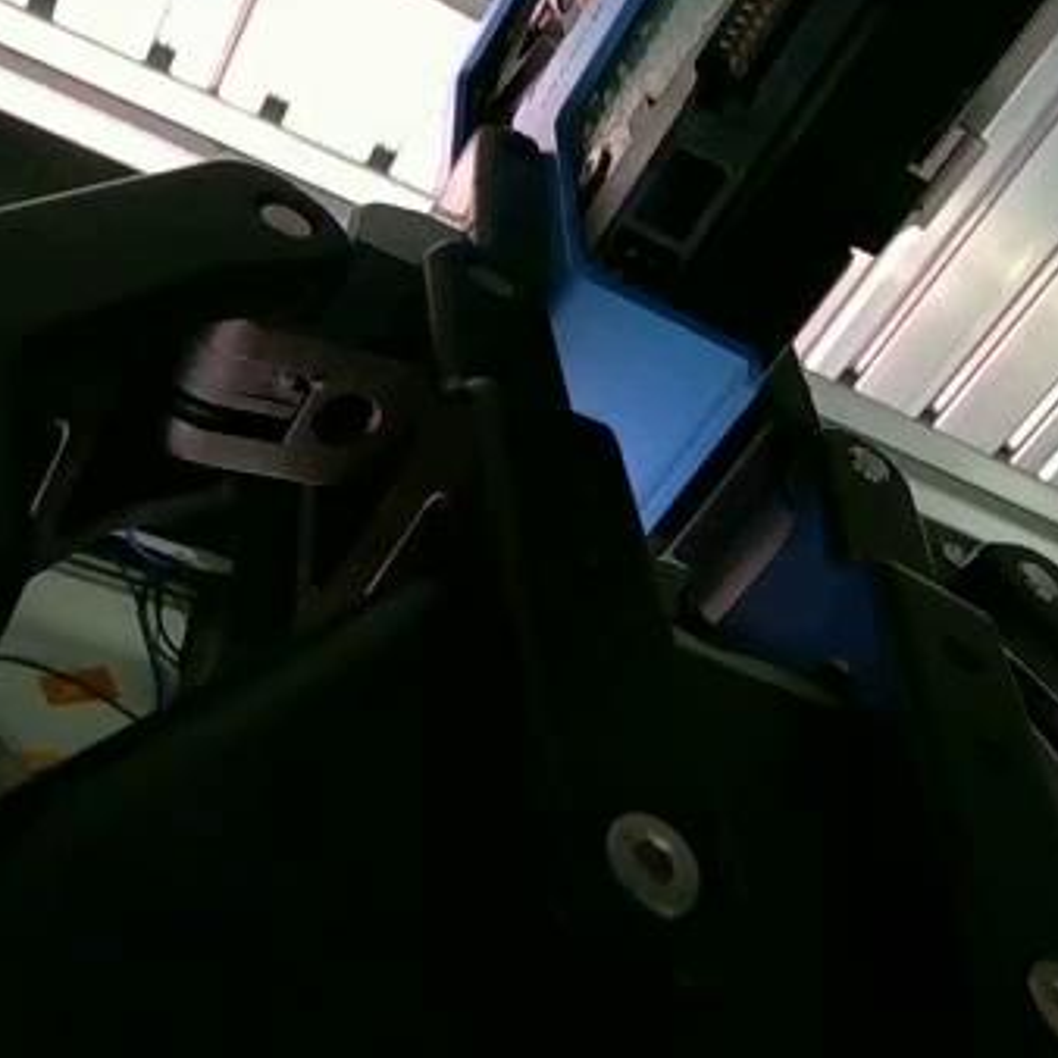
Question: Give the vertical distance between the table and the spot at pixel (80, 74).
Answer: 0.0 centimeters

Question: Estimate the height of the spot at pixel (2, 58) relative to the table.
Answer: 0.0 centimeters

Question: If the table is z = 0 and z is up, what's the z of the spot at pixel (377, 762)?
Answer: 35.3 centimeters

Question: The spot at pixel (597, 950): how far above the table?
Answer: 36.6 centimeters

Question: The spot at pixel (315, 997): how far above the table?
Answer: 36.8 centimeters

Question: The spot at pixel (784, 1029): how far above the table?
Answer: 36.5 centimeters

